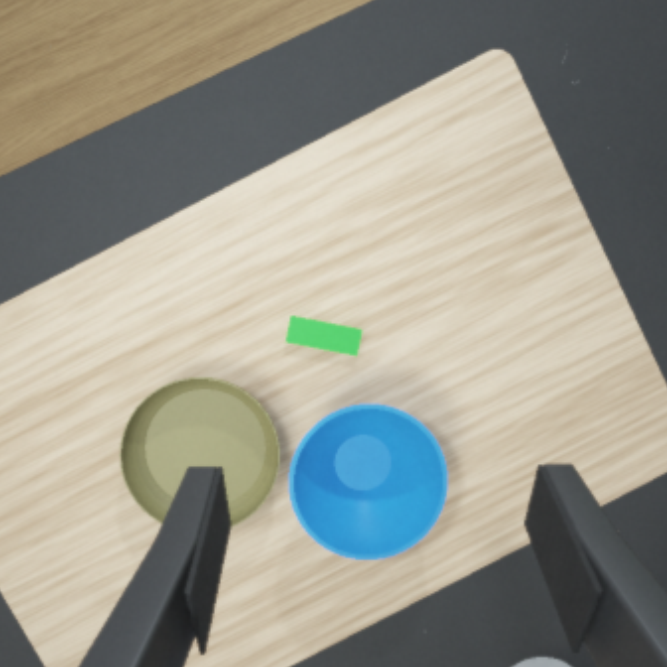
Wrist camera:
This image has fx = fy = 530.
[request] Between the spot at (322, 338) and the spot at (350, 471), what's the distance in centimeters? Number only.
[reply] 12.0
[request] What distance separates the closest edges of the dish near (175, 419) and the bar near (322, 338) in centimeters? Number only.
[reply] 5.2
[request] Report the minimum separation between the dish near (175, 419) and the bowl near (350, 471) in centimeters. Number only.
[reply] 1.9
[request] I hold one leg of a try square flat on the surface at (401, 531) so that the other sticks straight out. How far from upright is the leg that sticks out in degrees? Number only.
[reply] 60
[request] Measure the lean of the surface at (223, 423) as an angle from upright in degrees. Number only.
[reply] 90
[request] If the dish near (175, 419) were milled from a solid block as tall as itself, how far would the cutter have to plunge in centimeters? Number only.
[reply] 2.2
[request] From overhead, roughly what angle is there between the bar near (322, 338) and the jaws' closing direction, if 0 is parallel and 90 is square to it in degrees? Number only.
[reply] 12
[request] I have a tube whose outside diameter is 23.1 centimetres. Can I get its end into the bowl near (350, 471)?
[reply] nope
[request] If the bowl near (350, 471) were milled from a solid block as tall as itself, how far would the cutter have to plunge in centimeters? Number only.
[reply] 5.0
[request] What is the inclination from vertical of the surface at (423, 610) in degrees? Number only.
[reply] 90
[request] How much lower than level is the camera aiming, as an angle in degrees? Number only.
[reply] 85
